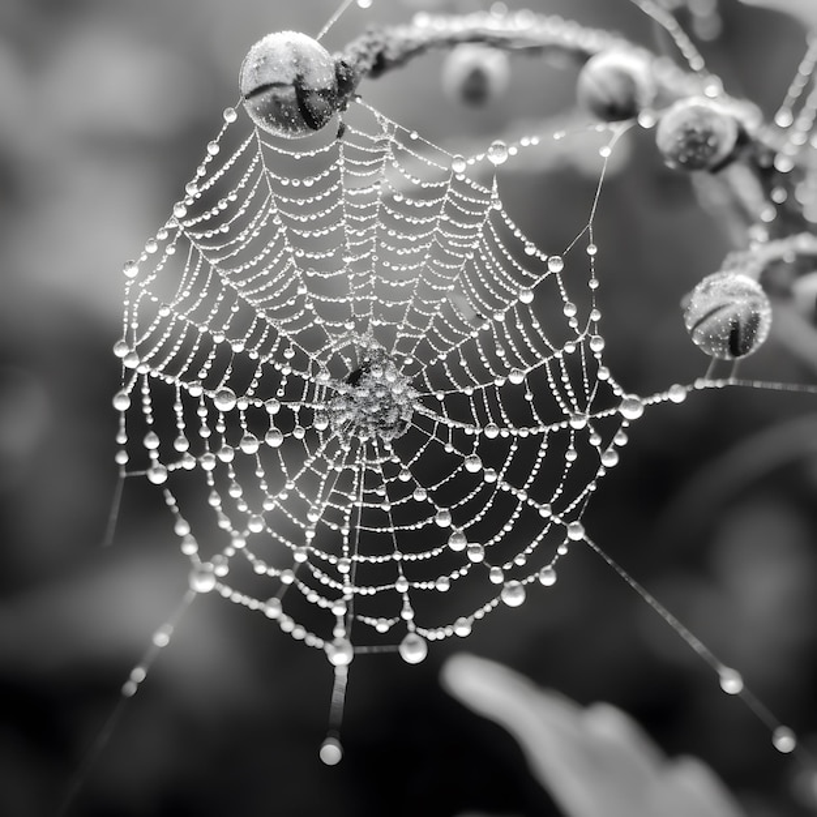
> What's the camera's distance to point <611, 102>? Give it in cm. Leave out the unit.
12.9
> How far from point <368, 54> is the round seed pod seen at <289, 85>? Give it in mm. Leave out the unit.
9
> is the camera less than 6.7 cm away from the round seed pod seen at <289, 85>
No
